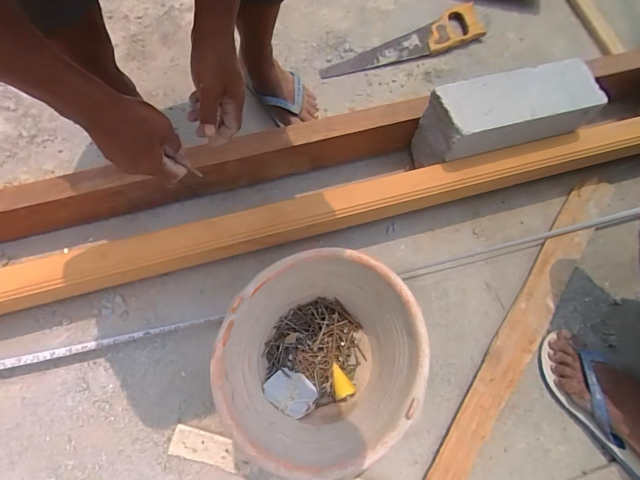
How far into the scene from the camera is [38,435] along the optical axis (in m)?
0.617

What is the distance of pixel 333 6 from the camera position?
3.194 ft

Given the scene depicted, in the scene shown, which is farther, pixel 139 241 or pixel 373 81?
pixel 373 81

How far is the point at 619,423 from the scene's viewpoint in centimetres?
59.8

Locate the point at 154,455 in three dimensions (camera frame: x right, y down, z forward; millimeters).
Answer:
(-266, 347, 615)

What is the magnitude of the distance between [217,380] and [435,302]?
1.360 ft

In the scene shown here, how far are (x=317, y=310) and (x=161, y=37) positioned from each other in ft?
2.460

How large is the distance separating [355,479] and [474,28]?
1015 millimetres

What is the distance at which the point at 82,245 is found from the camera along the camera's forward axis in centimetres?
72.4

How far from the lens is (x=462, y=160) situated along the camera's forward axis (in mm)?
670

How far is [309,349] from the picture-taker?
0.659 meters

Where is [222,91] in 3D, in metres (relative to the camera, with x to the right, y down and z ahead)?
(-0.117, -0.178, 0.458)

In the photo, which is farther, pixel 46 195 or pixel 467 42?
pixel 467 42

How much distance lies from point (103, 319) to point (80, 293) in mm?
66

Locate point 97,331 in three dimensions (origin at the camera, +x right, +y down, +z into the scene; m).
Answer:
(-0.392, 0.162, 0.674)

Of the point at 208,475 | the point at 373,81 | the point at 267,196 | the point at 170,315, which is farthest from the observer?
the point at 373,81

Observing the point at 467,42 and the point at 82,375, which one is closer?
the point at 82,375

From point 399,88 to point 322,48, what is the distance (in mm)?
211

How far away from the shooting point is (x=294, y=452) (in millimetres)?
486

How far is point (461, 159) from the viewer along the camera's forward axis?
669 mm

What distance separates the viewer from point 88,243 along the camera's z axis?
2.388ft

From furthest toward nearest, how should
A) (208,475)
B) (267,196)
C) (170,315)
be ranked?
(267,196)
(170,315)
(208,475)

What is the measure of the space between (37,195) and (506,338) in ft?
2.756
